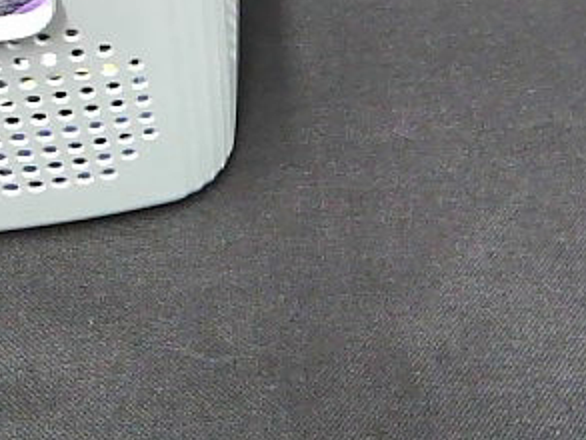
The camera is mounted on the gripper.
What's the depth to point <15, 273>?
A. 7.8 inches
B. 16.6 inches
B
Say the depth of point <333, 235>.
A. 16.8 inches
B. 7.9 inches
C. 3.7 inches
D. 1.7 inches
A
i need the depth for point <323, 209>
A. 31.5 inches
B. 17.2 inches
B
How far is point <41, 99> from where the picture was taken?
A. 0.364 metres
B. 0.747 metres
A
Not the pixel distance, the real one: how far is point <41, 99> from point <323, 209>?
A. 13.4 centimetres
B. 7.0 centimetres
A
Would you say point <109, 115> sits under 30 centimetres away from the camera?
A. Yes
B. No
B
